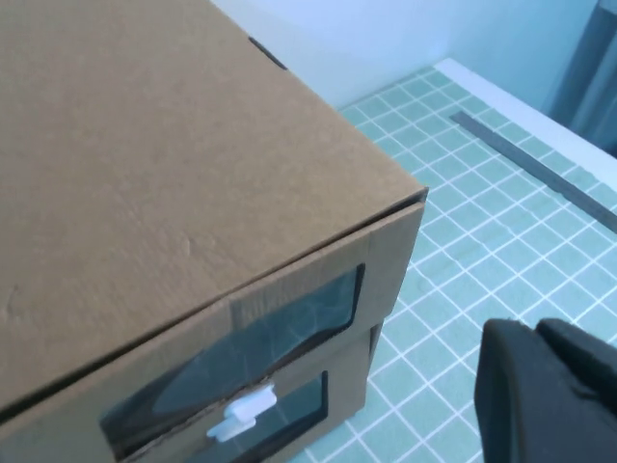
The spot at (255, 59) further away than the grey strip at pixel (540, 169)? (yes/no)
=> no
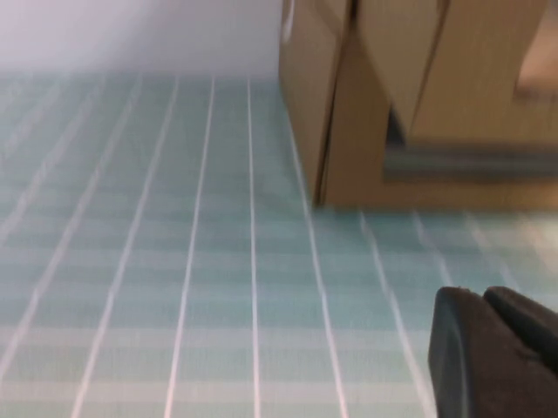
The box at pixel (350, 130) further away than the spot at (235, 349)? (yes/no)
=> yes
